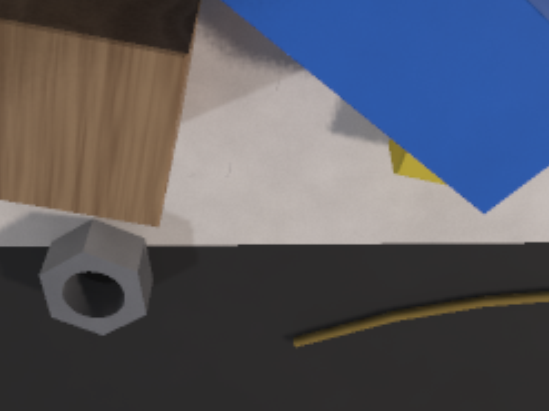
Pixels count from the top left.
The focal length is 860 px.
Of the two, the nut at <92, 294> and the cube at <76, 78>, which one is farther back? nut
Would you say the spot at pixel <470, 276> is behind the spot at pixel <85, 49>, depth-wise, from the camera's view? Write 1 for yes and 0 for no. 1
Estimate depth: the spot at pixel <130, 334>. Give it in cm. Leave out the unit. 37.7
Estimate the distance from the camera to the spot at pixel <121, 301>. Give it in cm. Leave out the unit. 34.4
The spot at pixel <438, 383> is further than the spot at pixel <10, 181> by how much? Give it in cm. Leave out the unit. 14.0
What depth would a depth sensor at the camera report for the block at <407, 3>? Give it in cm. Leave out the unit. 20.9
What is the distance between the camera and the spot at pixel <352, 116>? Give it in cm. Leave out the unit. 30.7
